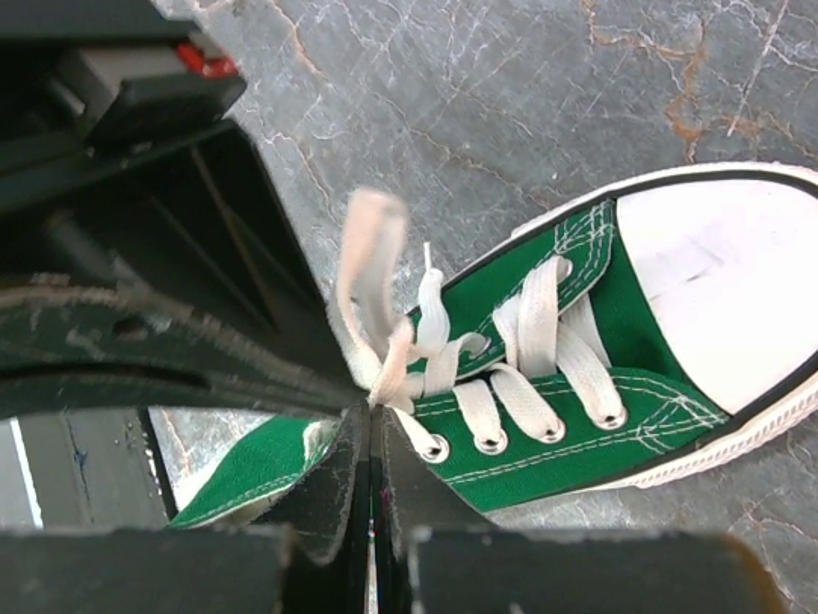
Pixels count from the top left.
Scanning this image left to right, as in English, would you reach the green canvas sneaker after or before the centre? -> After.
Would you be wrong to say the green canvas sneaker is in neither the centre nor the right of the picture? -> Yes.
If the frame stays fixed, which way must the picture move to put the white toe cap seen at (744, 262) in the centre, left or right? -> Left.
